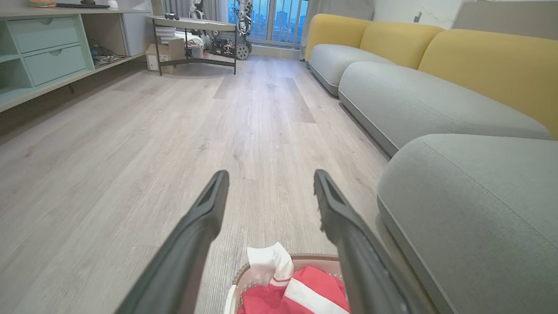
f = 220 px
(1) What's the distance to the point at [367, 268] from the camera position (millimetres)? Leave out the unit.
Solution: 62
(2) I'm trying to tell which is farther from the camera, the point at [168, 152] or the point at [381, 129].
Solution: point at [381, 129]
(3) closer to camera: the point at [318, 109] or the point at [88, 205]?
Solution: point at [88, 205]
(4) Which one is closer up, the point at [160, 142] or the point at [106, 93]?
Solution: point at [160, 142]
